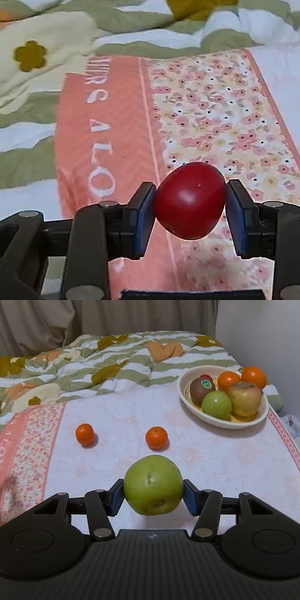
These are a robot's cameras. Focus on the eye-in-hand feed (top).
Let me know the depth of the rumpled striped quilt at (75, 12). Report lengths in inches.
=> roughly 27.4 in
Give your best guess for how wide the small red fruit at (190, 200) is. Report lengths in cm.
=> roughly 2.7 cm
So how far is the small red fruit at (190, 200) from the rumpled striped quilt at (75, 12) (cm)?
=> roughly 64.9 cm
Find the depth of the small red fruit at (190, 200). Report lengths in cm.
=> roughly 13.6 cm
